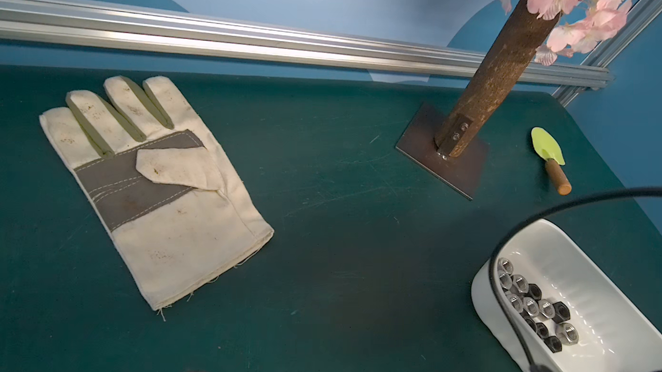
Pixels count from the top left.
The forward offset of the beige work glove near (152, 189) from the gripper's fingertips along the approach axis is 0.225 metres.
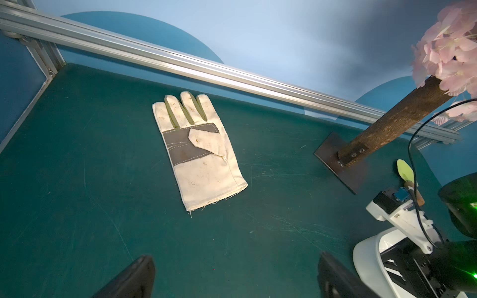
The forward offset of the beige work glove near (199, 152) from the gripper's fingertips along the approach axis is 0.242 metres.
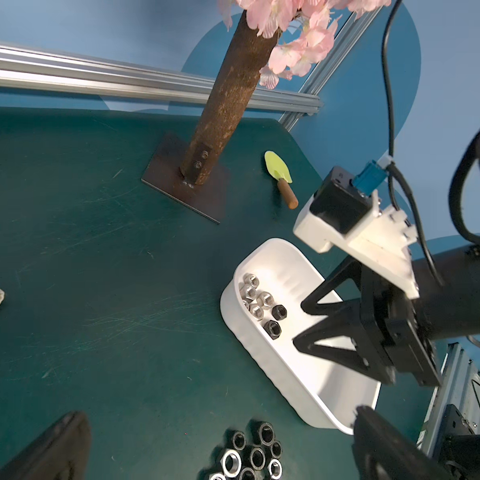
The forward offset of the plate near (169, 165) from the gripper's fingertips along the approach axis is 0.385 metres.
